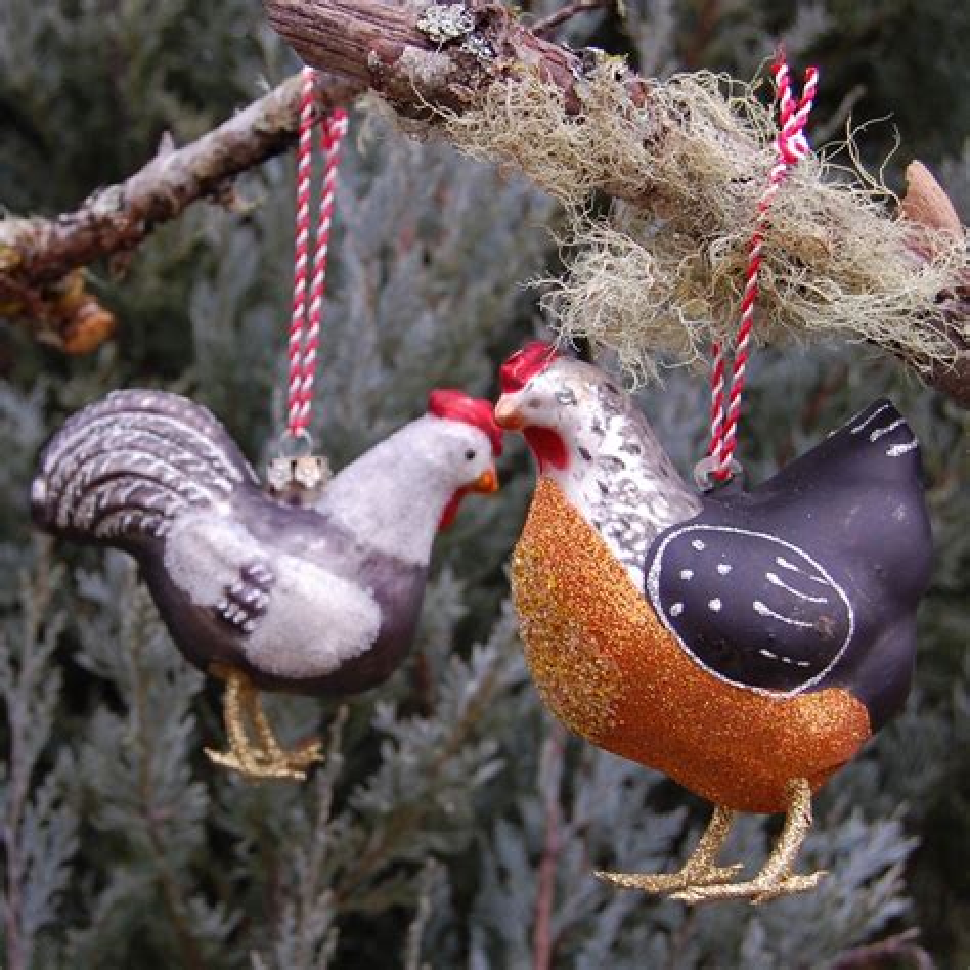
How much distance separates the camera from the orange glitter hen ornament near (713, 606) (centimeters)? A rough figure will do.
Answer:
About 36 centimeters.
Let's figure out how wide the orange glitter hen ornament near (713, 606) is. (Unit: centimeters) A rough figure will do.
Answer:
roughly 7 centimeters
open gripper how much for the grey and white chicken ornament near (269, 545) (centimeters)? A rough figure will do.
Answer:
Maybe 8 centimeters.
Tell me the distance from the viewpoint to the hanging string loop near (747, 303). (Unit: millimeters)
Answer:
Roughly 371 millimeters from the viewpoint.
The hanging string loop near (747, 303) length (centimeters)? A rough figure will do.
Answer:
My estimate is 7 centimeters.
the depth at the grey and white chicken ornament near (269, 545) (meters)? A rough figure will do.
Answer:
Estimated at 0.43 meters.
